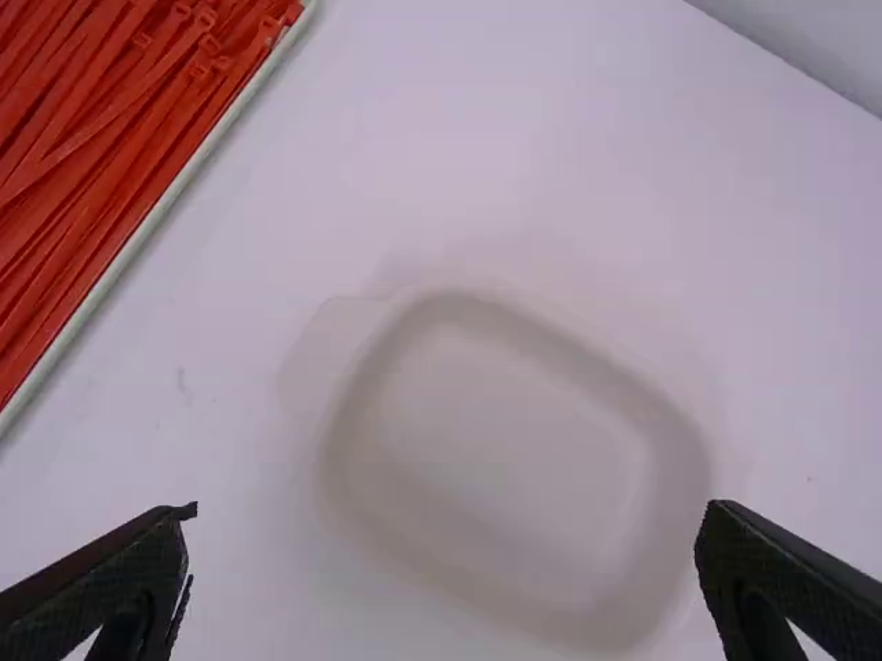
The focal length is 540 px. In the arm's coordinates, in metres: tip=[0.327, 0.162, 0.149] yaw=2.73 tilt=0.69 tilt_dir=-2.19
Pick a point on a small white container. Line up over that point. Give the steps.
Small white container: pixel (510, 470)
Where the gripper would land: (386, 484)
Offset right in the picture ~ 0.066 m
Offset up in the picture ~ 0.007 m
Picture right, in the arm's axes = (cos(yaw), sin(yaw)) = (cos(2.73), sin(2.73)) = (-0.916, 0.400)
Picture up, in the arm's axes = (-sin(yaw), cos(yaw)) = (-0.400, -0.916)
Move = offset right * picture right + offset up * picture up = 0.066 * (-0.916, 0.400) + 0.007 * (-0.400, -0.916) = (-0.063, 0.020) m
Goal = tip + move = (0.327, 0.162) + (-0.063, 0.020) = (0.264, 0.182) m
Distance to move = sqrt((-0.063)**2 + 0.020**2) = 0.066 m
Lined up before moving (within 0.02 m)? 0.066 >= 0.02, so no
